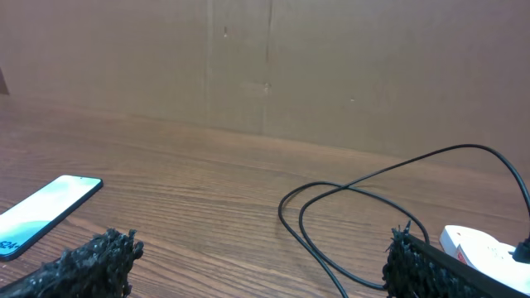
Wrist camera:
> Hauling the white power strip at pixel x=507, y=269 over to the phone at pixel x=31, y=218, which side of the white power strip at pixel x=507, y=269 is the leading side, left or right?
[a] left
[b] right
[a] left
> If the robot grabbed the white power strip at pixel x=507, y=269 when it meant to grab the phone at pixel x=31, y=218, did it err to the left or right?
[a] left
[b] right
[b] right
